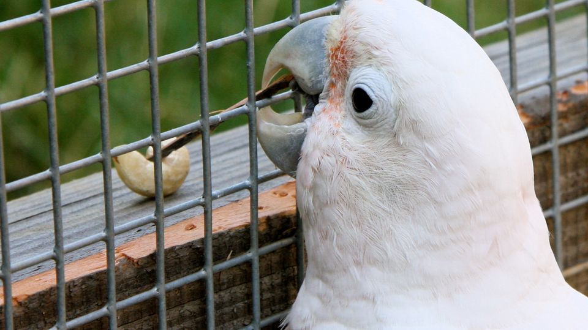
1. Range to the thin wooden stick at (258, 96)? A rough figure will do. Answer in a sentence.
Looking through the camera, the thin wooden stick at (258, 96) is about 319 millimetres away.
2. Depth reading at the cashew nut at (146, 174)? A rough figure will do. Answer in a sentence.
Along the camera's viewing axis, the cashew nut at (146, 174) is 334 millimetres out.
